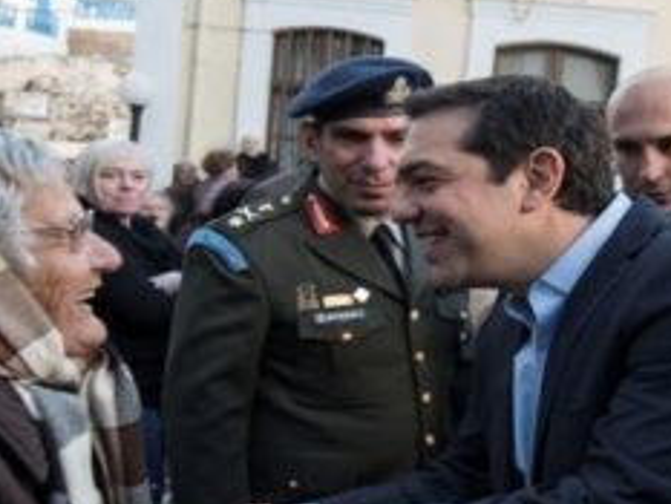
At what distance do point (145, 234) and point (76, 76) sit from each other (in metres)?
31.5

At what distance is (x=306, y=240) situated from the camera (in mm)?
2946

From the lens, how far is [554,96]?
2.03 meters

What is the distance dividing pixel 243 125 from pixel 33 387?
34.3 feet

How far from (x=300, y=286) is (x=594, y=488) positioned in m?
1.27

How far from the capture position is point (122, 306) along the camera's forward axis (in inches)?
166

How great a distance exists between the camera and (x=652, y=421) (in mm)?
1724

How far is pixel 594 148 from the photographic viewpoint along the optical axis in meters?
2.03

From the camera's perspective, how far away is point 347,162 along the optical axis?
3038 mm

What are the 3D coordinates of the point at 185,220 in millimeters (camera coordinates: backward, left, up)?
(-8484, 1044, 220)

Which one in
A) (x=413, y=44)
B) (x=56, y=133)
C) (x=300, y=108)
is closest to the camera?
(x=300, y=108)

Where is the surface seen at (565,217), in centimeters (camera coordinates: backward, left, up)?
(-200, -39, 6)

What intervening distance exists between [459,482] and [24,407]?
106 cm

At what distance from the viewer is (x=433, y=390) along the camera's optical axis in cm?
306

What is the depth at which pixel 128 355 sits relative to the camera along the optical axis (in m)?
4.37

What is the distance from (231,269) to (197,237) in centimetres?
17

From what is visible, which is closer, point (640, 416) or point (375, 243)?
point (640, 416)

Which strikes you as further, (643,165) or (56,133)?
(56,133)

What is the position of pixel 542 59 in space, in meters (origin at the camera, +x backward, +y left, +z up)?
(-12.07, -2.13, 1.97)

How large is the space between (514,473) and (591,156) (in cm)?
59

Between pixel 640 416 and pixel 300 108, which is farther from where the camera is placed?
pixel 300 108

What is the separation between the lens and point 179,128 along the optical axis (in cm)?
1195

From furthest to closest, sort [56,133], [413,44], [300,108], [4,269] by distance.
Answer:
[56,133], [413,44], [300,108], [4,269]
